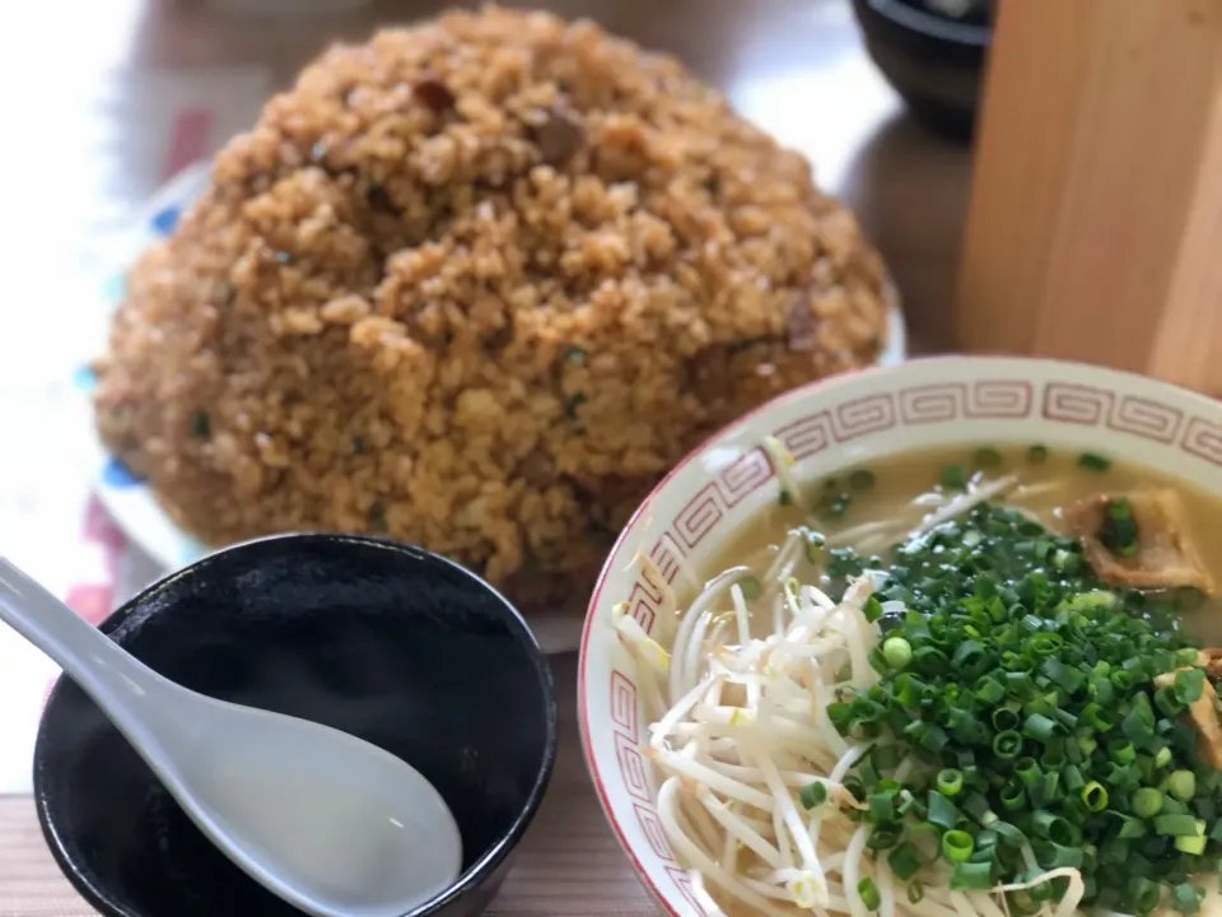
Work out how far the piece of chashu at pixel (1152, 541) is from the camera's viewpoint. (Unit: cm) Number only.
47.1
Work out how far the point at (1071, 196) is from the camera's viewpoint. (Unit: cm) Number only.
53.3
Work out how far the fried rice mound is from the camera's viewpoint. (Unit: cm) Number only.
52.5
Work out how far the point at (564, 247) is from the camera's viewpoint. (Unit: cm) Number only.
53.4
